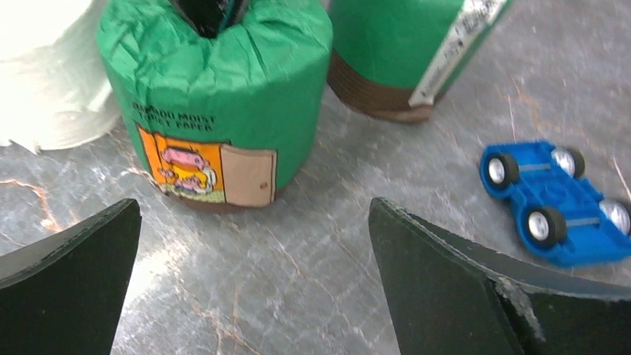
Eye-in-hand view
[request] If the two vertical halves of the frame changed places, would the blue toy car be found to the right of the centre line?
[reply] no
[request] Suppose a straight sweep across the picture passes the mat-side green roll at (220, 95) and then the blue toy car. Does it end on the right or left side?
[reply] right
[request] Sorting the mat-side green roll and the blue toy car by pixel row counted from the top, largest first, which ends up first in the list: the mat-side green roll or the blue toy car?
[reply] the blue toy car
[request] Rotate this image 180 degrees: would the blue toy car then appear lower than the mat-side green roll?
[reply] no
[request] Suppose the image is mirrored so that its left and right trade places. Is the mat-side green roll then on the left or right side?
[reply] right
